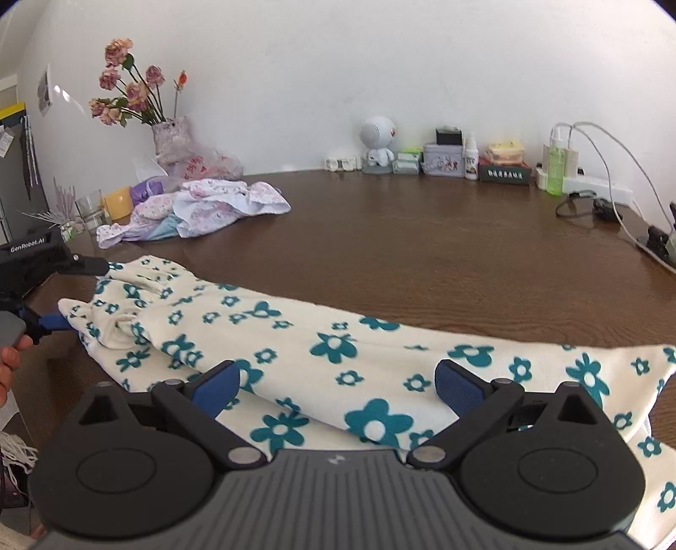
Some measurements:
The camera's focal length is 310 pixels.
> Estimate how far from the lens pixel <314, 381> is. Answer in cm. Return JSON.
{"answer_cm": 16.2}
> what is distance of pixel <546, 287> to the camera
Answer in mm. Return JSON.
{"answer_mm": 240}
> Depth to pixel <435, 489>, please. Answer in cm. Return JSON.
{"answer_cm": 4.6}
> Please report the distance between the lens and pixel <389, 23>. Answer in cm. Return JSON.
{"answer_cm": 51.4}
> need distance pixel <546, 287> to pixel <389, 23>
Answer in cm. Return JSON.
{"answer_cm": 65.0}
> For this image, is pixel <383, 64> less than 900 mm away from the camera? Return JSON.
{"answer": true}
